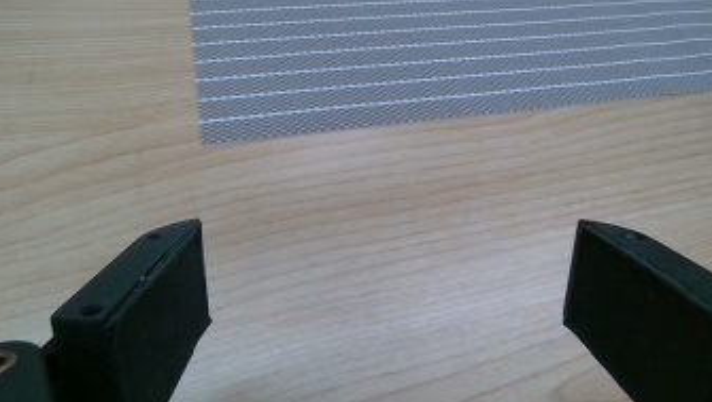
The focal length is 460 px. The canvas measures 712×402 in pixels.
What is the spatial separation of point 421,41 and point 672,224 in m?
0.14

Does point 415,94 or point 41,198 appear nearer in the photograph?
point 41,198

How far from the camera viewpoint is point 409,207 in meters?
0.17

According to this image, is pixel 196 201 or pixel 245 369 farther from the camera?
pixel 196 201

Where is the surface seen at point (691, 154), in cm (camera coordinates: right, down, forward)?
(14.6, -2.0, 20.3)

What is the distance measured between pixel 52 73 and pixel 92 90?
2.1 centimetres

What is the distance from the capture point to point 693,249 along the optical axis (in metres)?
0.17

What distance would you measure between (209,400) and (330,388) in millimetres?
33

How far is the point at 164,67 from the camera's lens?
0.20 meters

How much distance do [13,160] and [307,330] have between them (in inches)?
4.90

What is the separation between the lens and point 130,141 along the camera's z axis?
0.17m

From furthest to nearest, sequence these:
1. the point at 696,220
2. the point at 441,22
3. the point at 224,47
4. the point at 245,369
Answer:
1. the point at 441,22
2. the point at 224,47
3. the point at 696,220
4. the point at 245,369

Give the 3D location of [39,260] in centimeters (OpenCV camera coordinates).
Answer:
(-10.0, 1.9, 14.2)

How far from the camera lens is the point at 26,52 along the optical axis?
198 millimetres

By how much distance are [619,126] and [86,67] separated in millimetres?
234

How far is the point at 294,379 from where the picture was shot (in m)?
0.13

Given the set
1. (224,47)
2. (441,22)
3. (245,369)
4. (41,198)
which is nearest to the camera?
(245,369)

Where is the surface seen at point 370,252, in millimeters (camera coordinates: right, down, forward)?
(5, 17, 157)

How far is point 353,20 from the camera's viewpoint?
23.6 centimetres

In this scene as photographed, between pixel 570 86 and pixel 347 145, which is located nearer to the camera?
pixel 347 145

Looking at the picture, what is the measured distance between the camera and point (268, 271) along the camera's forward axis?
14.9cm

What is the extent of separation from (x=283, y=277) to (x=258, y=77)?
98 mm

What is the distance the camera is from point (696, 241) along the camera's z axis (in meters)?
0.17
